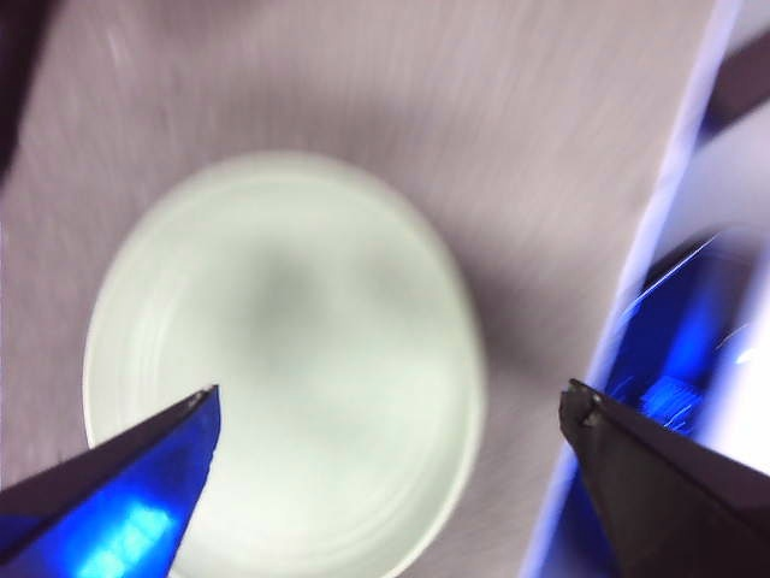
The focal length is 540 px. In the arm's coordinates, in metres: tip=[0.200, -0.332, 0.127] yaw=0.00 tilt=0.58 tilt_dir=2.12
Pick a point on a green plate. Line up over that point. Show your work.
Green plate: at (288, 363)
Spot straight below the gripper: (477, 382)
Offset right in the picture: about -0.095 m
Offset up in the picture: about 0.009 m
Picture right, in the arm's axes = (cos(yaw), sin(yaw)) = (cos(0.00), sin(0.00)) = (1.000, 0.000)
Picture up, in the arm's axes = (-sin(yaw), cos(yaw)) = (0.000, 1.000)
Move = offset right * picture right + offset up * picture up = -0.095 * (1.000, 0.000) + 0.009 * (0.000, 1.000) = (-0.095, 0.009) m
Target = tip + move = (0.200, -0.332) + (-0.095, 0.009) = (0.105, -0.323) m
Distance to move = sqrt((-0.095)^2 + 0.009^2) = 0.095 m
Already lined up (within 0.02 m)? 0.095 >= 0.02, so no
